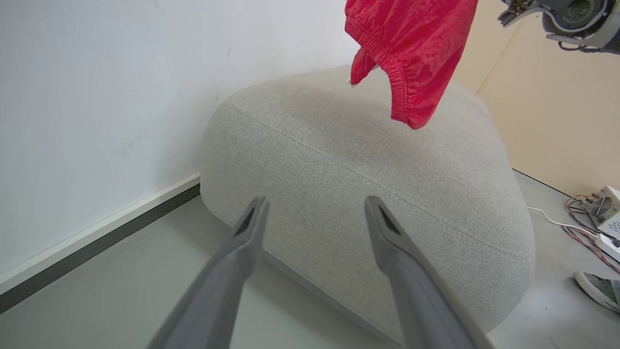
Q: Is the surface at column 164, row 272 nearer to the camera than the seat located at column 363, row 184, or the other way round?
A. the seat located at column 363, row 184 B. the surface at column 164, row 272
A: A
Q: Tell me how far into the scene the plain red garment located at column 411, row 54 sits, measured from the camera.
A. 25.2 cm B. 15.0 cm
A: A
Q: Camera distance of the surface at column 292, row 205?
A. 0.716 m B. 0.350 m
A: B
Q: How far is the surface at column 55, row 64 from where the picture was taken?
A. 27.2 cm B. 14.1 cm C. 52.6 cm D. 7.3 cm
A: A
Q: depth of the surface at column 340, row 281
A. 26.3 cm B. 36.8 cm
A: B
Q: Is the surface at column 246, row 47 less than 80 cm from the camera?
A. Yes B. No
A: A
